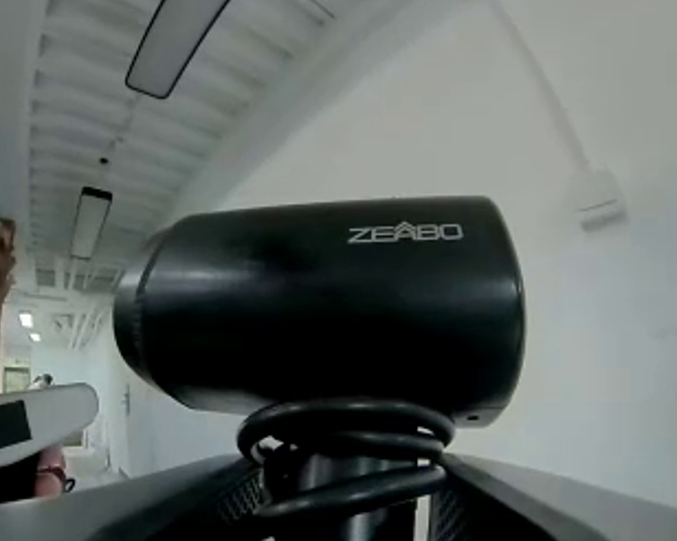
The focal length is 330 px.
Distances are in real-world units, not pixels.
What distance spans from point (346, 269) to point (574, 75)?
82.1cm

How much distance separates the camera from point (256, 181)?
4.902 ft

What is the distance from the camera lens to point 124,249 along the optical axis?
2991 millimetres

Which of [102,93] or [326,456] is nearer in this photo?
[326,456]

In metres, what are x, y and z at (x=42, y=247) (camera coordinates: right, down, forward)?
(-2.926, -0.274, 2.692)

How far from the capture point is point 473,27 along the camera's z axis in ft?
2.54

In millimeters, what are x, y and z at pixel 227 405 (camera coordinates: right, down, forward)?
(-37, 44, 101)

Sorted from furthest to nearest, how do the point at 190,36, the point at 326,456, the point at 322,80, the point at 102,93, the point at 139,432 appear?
the point at 139,432 > the point at 102,93 > the point at 322,80 > the point at 190,36 > the point at 326,456

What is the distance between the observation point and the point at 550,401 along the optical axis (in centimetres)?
53.6

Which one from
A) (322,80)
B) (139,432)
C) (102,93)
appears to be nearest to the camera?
(322,80)

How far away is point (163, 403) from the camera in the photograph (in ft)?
6.81

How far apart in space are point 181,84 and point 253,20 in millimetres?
527

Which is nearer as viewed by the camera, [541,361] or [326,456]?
[326,456]

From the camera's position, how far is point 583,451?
18.42 inches

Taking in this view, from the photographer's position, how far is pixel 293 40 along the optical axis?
1.40m

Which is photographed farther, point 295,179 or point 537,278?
point 295,179

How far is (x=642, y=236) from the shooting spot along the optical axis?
18.20 inches

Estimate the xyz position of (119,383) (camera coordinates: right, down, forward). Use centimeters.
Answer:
(-251.4, 125.7, 329.3)

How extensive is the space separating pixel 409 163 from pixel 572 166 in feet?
1.36

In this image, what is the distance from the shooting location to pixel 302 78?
1.36 meters

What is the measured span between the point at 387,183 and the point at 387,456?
0.90m

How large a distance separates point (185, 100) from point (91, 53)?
0.54 metres

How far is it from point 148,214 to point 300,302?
10.136 feet
